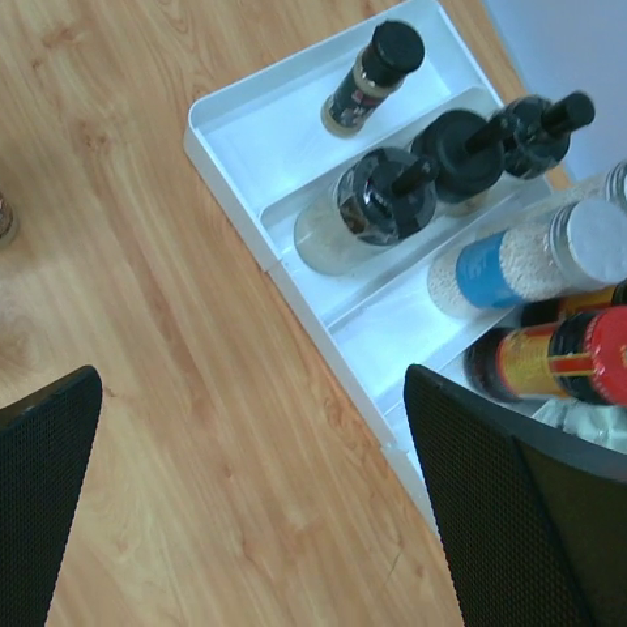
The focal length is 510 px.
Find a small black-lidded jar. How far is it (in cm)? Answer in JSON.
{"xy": [537, 146], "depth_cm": 36.1}
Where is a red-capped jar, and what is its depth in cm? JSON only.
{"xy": [597, 358], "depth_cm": 31.8}
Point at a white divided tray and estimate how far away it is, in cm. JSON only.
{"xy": [257, 143], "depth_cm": 43.0}
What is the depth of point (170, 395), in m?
0.38
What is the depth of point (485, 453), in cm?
9.8
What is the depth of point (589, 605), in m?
0.07
